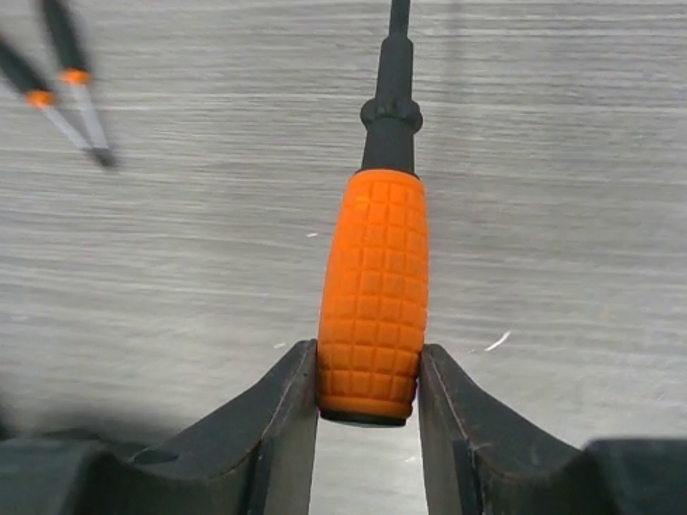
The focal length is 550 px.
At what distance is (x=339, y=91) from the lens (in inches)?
10.50

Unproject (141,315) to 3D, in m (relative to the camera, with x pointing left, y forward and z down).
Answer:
(0.106, 0.295, 0.031)

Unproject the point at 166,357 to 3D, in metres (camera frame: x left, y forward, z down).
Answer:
(0.092, 0.292, 0.052)

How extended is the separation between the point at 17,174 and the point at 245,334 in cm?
15.6

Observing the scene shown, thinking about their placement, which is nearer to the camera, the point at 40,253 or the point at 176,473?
the point at 176,473

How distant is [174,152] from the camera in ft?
0.94

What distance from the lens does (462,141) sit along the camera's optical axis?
0.25 m

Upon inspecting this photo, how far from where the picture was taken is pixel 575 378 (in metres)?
0.24

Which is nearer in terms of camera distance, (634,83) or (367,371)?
(367,371)

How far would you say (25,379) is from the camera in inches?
12.35

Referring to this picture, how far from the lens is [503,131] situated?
0.815 ft

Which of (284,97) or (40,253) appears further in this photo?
(40,253)

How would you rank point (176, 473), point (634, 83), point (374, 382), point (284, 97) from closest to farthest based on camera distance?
1. point (176, 473)
2. point (374, 382)
3. point (634, 83)
4. point (284, 97)

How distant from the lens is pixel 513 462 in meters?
0.07

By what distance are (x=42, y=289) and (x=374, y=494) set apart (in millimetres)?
210

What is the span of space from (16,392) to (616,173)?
13.13 inches

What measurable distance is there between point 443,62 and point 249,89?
95 millimetres

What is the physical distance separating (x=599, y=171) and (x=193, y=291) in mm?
203

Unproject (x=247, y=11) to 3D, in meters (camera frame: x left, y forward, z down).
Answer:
(0.046, 0.277, -0.119)

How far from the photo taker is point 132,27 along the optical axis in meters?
0.29

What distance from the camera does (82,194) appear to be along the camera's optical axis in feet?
0.99

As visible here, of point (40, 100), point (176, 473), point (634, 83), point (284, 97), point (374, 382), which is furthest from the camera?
point (40, 100)

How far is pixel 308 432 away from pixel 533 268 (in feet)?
0.54
